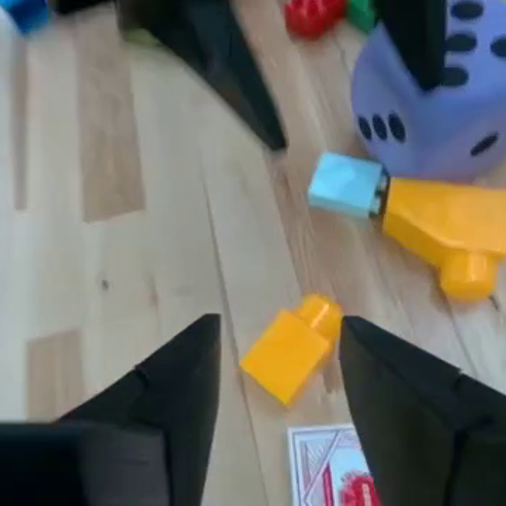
Q1. Suppose the image is mirrored top-to-bottom; is the orange-yellow block at (287, 356) then positioned higher in it than the purple die at (440, 134)?
A1. yes

Q2. Treated as a south-up map, would the orange-yellow block at (287, 356) lie to the north of the purple die at (440, 134)?
A2. yes

Q3. Should I tell a person facing the camera to turn to their right from the purple die at (440, 134) to find the orange-yellow block at (287, 356)?
A3. yes

Q4. Would it be wrong to deny that the purple die at (440, 134) is to the left of the orange-yellow block at (287, 356), from the camera's perspective?
A4. no

